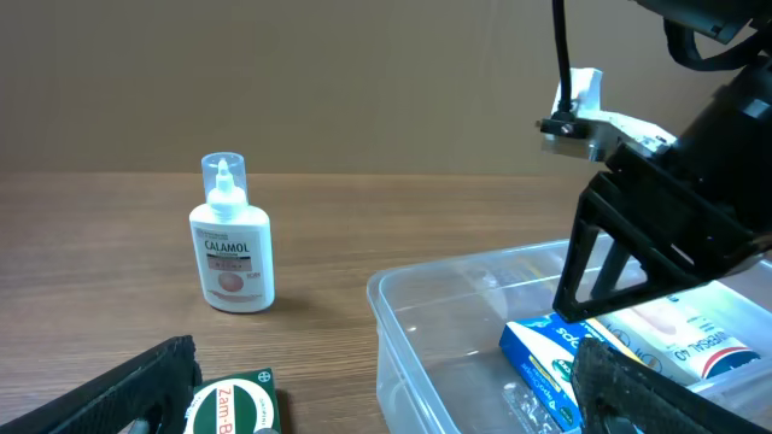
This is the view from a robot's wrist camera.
**Question:** Please say whether the white Calamol bottle is too wide for gripper fingers that open to 3 in. Reply YES or NO.
**Answer:** NO

**Question:** When the green Zam-Buk box at (x=234, y=405) is moved to the container at (x=451, y=389), does it go right or left in the photo?
**Answer:** Right

**Question:** Direction check: does moving the container at (x=451, y=389) to the white Calamol bottle mean going left or right in the image?
**Answer:** Left

**Question:** relative to the container at (x=451, y=389), is the white Calamol bottle down or up in the photo
**Answer:** Up

**Question:** Which way, up or down in the image, would the white Calamol bottle have to slide to end up at the green Zam-Buk box at (x=234, y=405)?
**Answer:** Down

